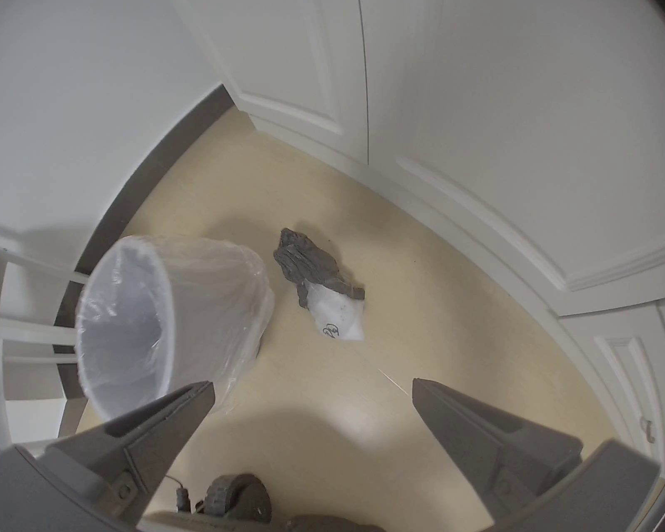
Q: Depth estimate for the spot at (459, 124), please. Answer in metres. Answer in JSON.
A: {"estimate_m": 0.181}
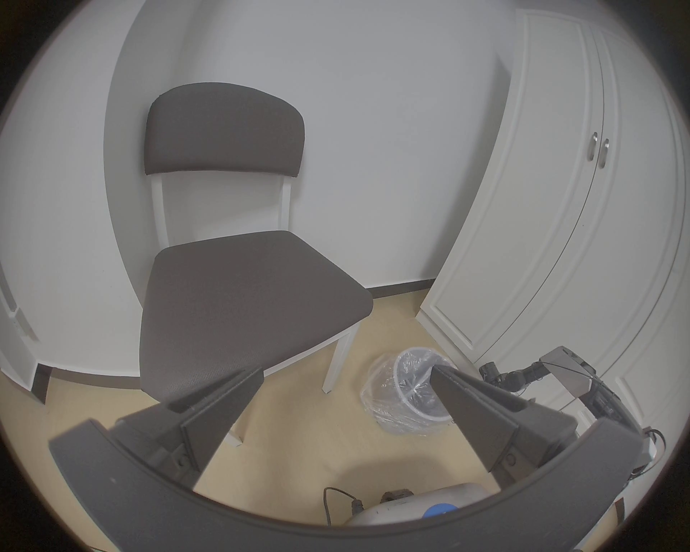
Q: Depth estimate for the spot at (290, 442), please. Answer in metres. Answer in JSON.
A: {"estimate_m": 0.415}
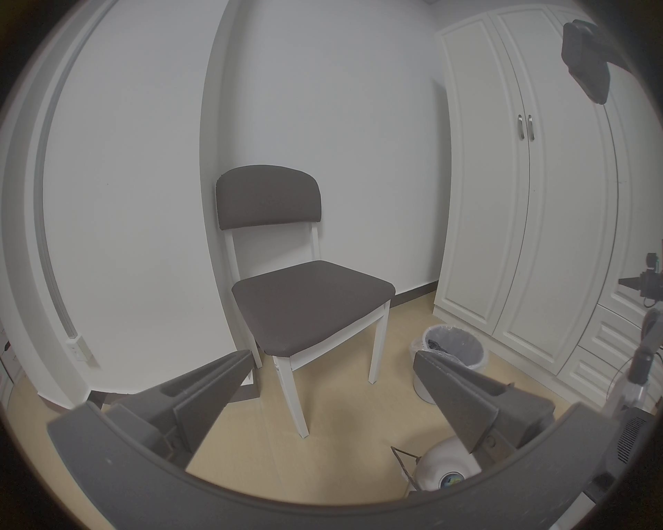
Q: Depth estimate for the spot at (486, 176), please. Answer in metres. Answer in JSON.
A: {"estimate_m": 0.601}
